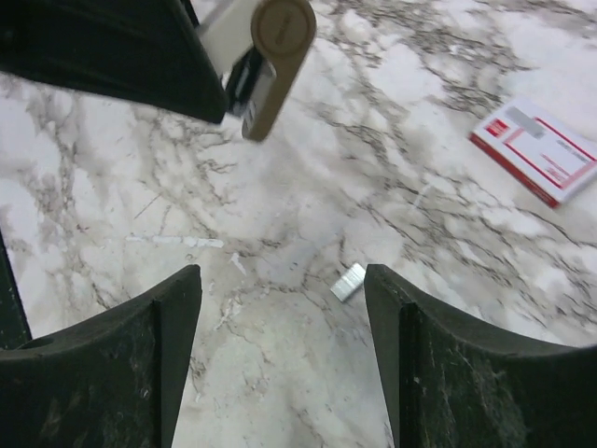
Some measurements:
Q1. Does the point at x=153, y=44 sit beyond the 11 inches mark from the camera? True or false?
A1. False.

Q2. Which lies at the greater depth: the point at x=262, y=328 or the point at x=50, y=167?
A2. The point at x=50, y=167.

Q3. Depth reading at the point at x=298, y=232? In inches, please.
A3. ~10 inches.

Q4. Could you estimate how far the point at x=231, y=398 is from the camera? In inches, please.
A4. ~9 inches.

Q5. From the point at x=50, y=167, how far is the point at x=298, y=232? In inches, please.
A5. ~11 inches.

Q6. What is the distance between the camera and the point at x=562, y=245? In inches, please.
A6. ~8 inches.

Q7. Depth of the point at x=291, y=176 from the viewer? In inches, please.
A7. ~11 inches.

